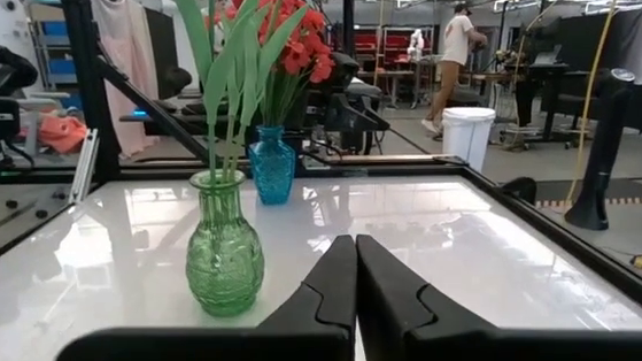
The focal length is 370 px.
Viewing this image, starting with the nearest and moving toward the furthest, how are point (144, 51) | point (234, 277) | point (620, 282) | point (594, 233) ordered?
point (234, 277) < point (620, 282) < point (594, 233) < point (144, 51)

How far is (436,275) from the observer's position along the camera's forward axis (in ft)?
1.416

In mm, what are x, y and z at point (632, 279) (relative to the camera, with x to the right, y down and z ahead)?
(334, 107, 393)

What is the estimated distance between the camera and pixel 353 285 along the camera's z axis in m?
0.074

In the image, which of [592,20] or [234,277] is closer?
[234,277]

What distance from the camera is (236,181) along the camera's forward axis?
0.339 m

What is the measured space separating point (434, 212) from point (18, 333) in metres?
0.545

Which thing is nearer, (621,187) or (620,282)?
(620,282)

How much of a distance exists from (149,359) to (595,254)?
542mm

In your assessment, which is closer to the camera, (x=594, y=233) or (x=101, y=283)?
(x=101, y=283)

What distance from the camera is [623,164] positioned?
13.219ft

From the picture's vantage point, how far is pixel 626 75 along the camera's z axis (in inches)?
96.38

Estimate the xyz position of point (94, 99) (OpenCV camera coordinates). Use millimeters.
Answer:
(-416, -149, 684)

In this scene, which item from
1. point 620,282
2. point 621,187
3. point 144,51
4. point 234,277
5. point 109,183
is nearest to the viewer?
point 234,277

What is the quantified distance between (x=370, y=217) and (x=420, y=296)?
52.1 cm

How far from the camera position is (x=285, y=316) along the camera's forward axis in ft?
0.200

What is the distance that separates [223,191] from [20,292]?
0.272 m

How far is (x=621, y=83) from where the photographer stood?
2.400 meters

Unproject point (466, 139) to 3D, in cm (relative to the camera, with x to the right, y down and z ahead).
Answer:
(139.3, -38.7, 356.6)

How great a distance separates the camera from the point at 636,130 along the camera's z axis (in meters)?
5.535

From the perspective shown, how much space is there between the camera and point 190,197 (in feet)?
2.174

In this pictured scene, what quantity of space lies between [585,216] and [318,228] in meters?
2.877

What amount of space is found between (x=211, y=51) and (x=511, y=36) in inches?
230.76
